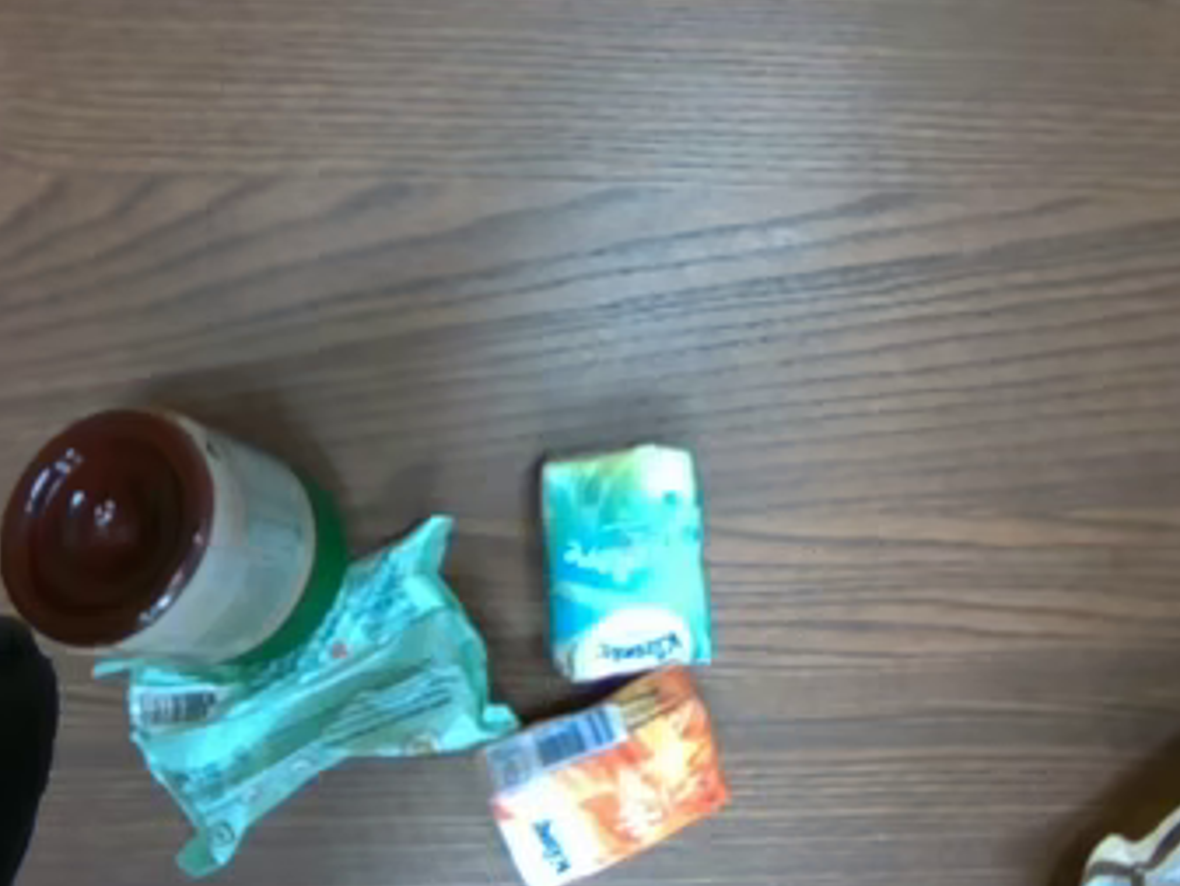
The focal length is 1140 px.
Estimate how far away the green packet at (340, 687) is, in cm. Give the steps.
True span ≈ 10.8 cm
Endpoints: (153, 769), (474, 629)
Span in the image = sqrt((474 - 153)^2 + (769 - 629)^2) = 350 px
Distance from the camera = focal length * true span / span in the image = 1140 * 10.8 / 350 = 35.2 cm
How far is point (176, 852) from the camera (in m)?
0.38
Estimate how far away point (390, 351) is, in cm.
40.1
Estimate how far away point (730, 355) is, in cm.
41.7
